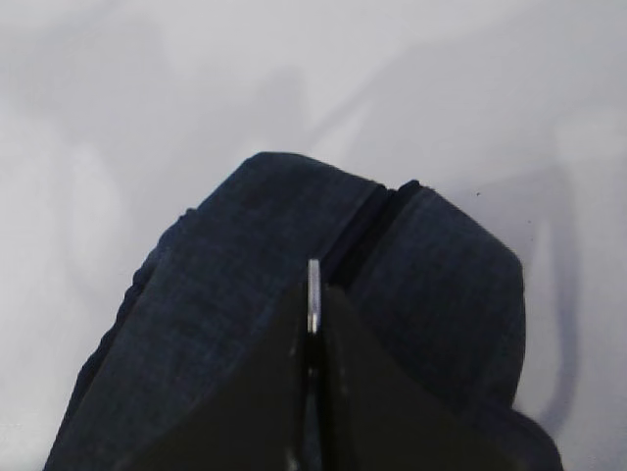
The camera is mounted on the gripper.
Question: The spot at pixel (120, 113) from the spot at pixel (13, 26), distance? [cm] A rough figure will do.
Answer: It comes to 17 cm.

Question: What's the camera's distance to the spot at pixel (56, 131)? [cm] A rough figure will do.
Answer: Depth: 42 cm.

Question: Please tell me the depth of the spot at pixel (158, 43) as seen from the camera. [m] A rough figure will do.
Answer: 0.43 m, roughly.

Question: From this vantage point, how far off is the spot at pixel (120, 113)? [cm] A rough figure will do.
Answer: It's roughly 41 cm from the lens.

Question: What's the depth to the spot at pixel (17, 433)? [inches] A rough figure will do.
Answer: The camera is 14 in from the spot at pixel (17, 433).

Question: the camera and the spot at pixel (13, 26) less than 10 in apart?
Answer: No.

